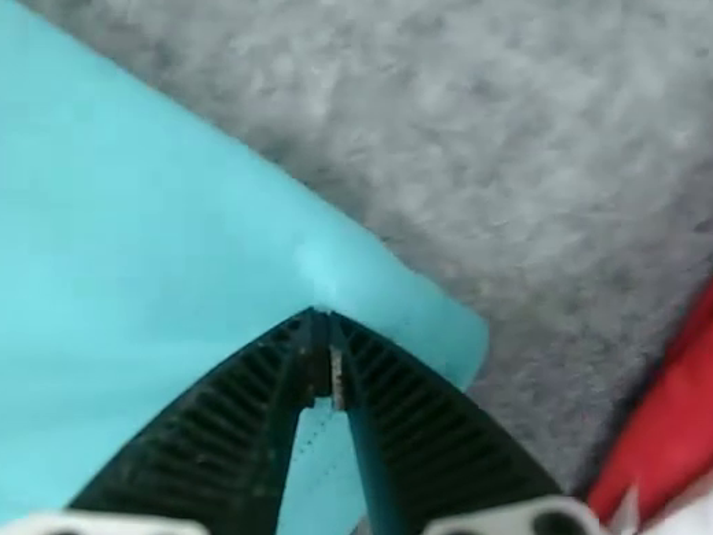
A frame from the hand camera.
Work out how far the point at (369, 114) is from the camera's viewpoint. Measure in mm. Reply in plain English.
Seen from the camera, the point at (369, 114) lies at a depth of 116 mm.
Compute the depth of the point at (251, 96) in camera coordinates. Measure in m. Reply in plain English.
From the viewpoint of this photo, the point at (251, 96) is 0.114 m away.
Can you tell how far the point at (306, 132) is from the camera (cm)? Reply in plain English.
Relative to the camera, the point at (306, 132) sits at a depth of 11.7 cm.
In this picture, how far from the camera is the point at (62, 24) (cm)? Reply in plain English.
In camera coordinates, the point at (62, 24) has a depth of 10.8 cm.
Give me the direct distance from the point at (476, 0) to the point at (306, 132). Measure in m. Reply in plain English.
Measured point to point, the point at (476, 0) and the point at (306, 132) are 0.039 m apart.
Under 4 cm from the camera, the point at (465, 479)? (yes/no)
no
